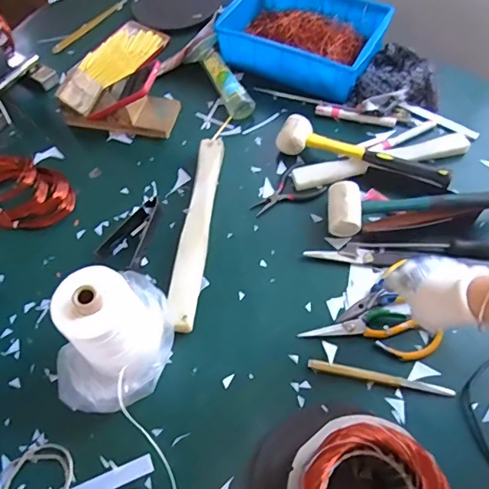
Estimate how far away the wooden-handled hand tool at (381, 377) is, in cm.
59.3
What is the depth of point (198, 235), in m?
0.687
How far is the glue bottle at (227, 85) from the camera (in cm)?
86.9
